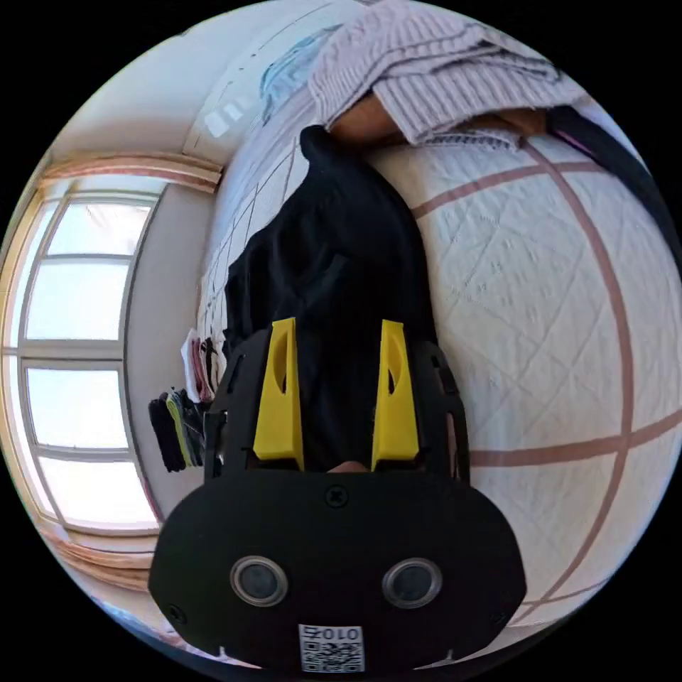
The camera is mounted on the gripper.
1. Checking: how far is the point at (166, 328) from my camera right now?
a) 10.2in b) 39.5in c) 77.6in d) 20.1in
b
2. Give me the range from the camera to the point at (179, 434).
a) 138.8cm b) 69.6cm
b
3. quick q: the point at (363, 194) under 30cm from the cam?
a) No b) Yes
b
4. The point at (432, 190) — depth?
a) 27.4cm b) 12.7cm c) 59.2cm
b
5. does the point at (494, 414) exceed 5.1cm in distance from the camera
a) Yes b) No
a
